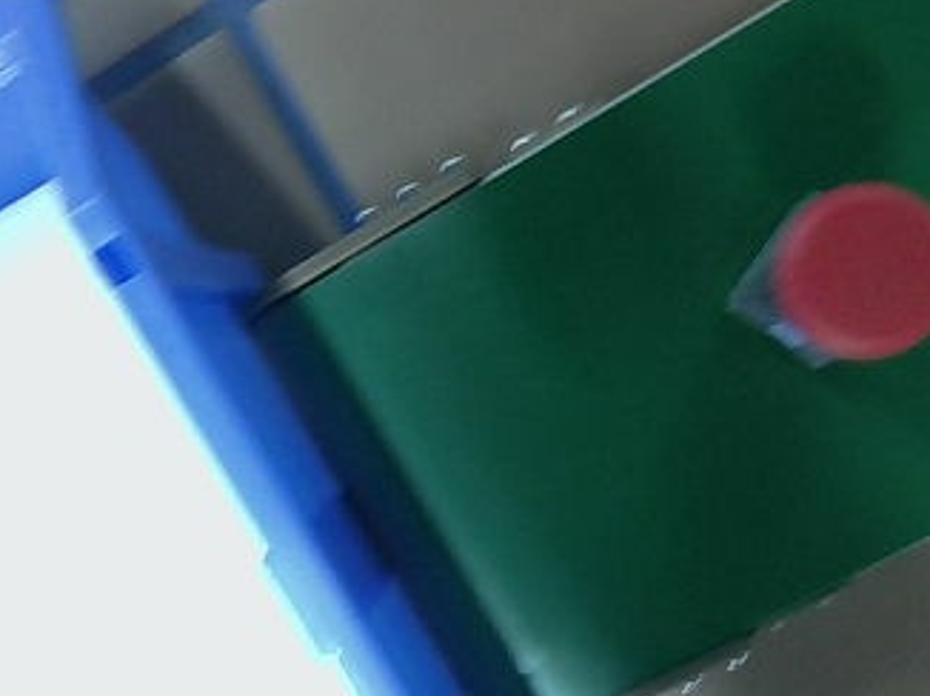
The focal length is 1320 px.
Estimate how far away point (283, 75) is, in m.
0.444
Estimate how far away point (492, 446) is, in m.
0.378
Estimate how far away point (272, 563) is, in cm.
32.4
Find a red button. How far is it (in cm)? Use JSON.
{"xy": [868, 258], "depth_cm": 28.8}
